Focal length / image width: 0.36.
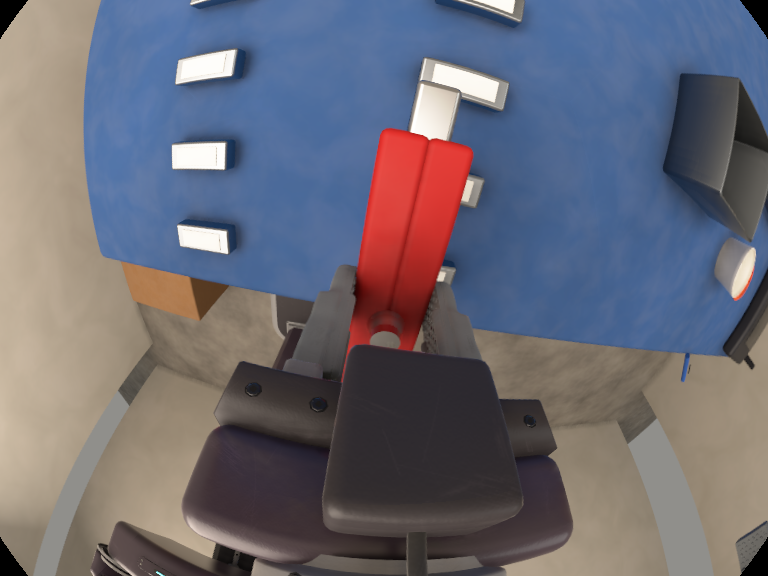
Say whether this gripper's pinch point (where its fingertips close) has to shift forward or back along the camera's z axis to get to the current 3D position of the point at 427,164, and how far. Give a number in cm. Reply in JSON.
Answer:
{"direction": "back", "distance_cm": 4.9}

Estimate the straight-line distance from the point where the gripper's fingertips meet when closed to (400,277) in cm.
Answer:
2.1

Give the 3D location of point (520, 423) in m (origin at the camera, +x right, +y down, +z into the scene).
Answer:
(0.040, 0.039, 0.067)

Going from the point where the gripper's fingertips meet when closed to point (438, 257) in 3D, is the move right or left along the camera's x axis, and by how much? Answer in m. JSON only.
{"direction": "right", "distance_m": 0.022}

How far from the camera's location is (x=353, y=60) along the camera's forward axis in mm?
166

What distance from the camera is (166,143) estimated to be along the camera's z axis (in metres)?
0.195

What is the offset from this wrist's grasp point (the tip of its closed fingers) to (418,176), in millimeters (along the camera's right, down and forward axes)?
(11, -51, -46)

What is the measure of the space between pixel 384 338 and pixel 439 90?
12.1cm

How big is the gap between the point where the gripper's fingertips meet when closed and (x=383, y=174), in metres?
0.070

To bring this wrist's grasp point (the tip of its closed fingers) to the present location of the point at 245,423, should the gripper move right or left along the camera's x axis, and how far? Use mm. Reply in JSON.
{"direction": "left", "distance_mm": 37}

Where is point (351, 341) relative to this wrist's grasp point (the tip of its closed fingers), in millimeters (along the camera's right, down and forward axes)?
(-24, 29, 5)

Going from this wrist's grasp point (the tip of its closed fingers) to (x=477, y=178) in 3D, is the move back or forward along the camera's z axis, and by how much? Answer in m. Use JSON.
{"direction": "forward", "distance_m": 0.041}

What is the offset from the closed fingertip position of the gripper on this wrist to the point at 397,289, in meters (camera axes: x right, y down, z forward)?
(0.003, -0.002, -0.015)

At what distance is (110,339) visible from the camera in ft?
3.480

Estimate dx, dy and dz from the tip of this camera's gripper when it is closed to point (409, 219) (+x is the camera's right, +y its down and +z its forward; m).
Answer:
(0.007, -0.034, -0.035)

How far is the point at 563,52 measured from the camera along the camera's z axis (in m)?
0.141

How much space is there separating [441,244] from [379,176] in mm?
43

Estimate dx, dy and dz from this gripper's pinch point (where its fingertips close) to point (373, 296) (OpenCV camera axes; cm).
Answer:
(-1.0, 0.1, -1.3)

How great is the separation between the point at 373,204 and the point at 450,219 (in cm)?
3.6

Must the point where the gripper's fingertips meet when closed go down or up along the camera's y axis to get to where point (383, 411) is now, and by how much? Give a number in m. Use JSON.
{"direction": "down", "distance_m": 0.017}
